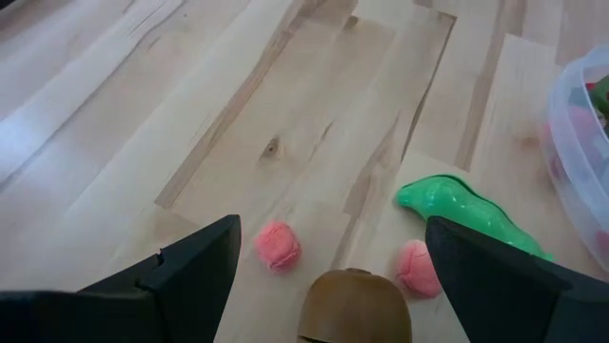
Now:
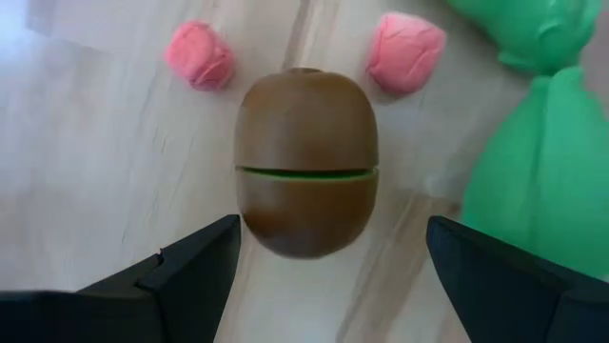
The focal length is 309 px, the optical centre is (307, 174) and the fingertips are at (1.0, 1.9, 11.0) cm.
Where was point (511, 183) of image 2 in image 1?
out of view
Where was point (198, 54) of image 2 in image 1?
[282, 246]
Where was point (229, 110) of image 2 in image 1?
[292, 288]
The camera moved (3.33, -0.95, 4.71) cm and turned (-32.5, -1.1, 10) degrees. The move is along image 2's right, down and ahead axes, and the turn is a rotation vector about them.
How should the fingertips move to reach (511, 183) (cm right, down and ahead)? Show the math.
Same point in image 1: out of view, so can't triangulate
Depth ~ 11.5 cm
Right of the camera = (x - centre x) * depth / focal length = (511 - 307) * 11.5 / 309 = 7.6 cm
Down from the camera = (y - centre y) * depth / focal length = (183 - 174) * 11.5 / 309 = 0.3 cm
Offset = (right, down, depth) - fingertips = (7.6, 0.3, 11.5) - (1.0, 1.9, 11.0) = (6.6, -1.6, 0.5) cm
Between the fingers? no
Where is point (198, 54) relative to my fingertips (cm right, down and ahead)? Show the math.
Same point in image 1: (282, 246)
Lens distortion: small
With the camera's turn undone = (282, 246) rotated by (32.5, 1.1, -10) degrees = (285, 69)
Parallax in x = 285 - 198 = 87 px
Pixels from centre = 285 - 307 = -22 px
Depth = (focal length * move right - pixels from centre * move ahead) / parallax = (309 * 3.33 - (-22) * 4.71) / 87 = (1028.97 - (-103.62)) / 87 = 1132.59 / 87 = 13.0 cm
Right of the camera = (x - centre x) * depth / focal length = (198 - 307) * 13.0 / 309 = -4.6 cm
Down from the camera = (y - centre y) * depth / focal length = (54 - 174) * 13.0 / 309 = -5.0 cm
Offset = (right, down, depth) - fingertips = (-4.6, -5.0, 13.0) - (1.0, 1.9, 11.0) = (-5.6, -6.9, 2.0) cm
Between the fingers? no
